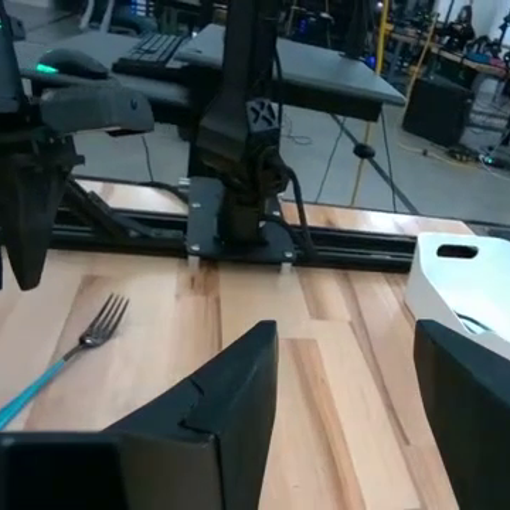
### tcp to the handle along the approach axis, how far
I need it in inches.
6.5

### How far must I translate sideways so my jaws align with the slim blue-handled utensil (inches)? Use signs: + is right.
-7.6

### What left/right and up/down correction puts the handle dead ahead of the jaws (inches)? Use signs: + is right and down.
[-8.7, +6.2]

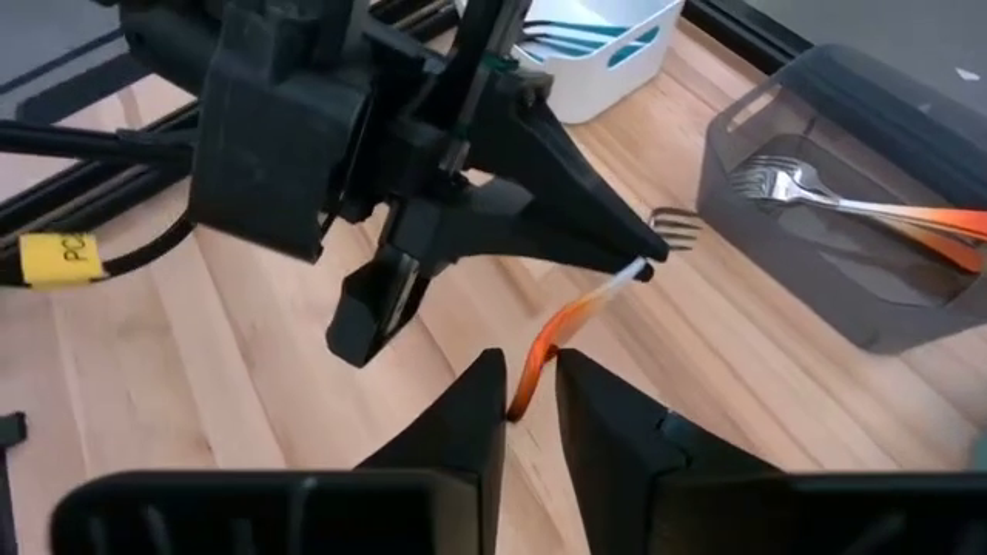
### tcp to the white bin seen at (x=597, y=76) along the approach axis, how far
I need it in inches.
14.0

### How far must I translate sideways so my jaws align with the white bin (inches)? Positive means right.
+3.1

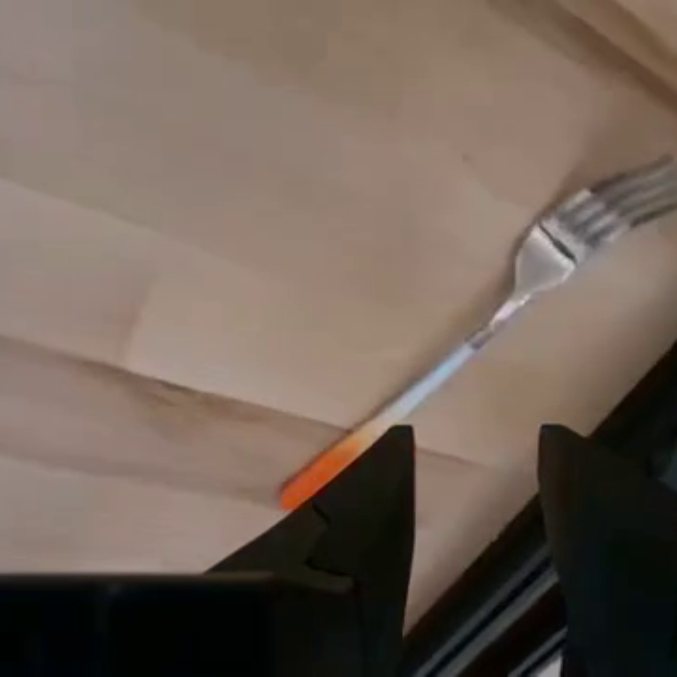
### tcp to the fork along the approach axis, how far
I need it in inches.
3.1

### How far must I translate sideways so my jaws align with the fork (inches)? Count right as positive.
+2.0

